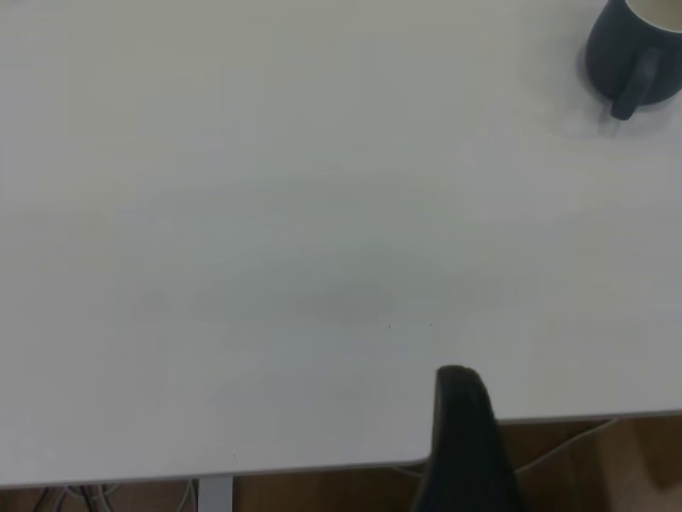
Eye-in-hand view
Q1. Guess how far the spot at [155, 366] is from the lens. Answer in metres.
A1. 0.478 m

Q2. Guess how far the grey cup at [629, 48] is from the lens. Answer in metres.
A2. 0.501 m

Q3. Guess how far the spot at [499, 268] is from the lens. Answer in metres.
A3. 0.509 m

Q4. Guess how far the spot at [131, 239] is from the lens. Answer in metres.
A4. 0.520 m

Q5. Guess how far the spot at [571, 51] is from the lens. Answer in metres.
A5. 0.598 m

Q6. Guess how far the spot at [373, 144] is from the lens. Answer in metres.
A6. 0.558 m

